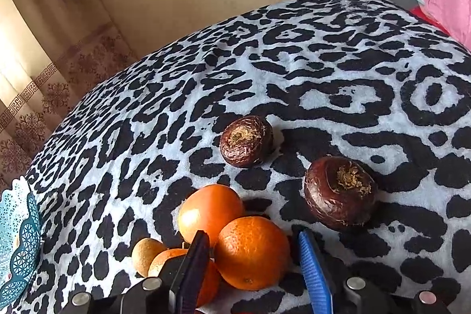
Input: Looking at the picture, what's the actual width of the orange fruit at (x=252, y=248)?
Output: Approximately 3.7 centimetres.
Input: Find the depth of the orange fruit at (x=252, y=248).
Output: Approximately 11.0 centimetres.
